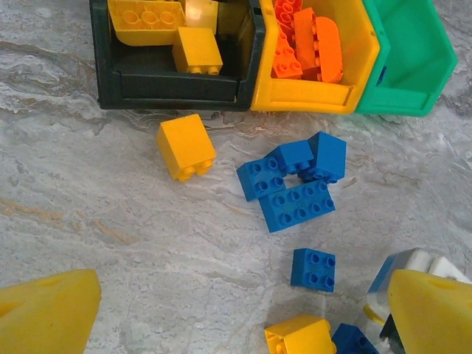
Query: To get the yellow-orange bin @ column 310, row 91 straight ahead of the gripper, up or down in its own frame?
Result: Up.
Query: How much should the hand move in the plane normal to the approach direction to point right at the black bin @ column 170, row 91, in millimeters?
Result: 56 mm left / 36 mm up.
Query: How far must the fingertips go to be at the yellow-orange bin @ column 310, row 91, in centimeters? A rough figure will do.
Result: 22 cm.
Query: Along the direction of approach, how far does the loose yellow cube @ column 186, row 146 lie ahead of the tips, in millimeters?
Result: 137 mm.
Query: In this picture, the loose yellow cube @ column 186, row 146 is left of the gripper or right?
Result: Left.
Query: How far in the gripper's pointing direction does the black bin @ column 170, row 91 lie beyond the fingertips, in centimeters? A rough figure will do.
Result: 16 cm.
